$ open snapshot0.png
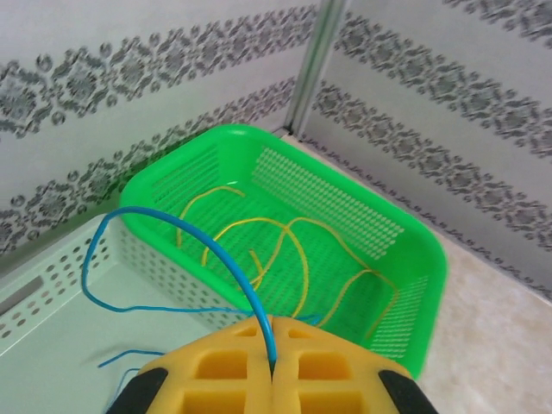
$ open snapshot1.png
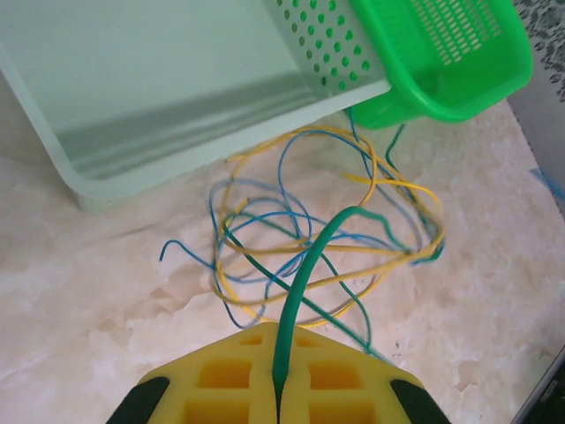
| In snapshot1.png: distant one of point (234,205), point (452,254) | Point (452,254) |
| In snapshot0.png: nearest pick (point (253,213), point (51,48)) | Point (51,48) |
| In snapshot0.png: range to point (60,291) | 14 inches |
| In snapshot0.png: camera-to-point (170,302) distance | 16 inches |
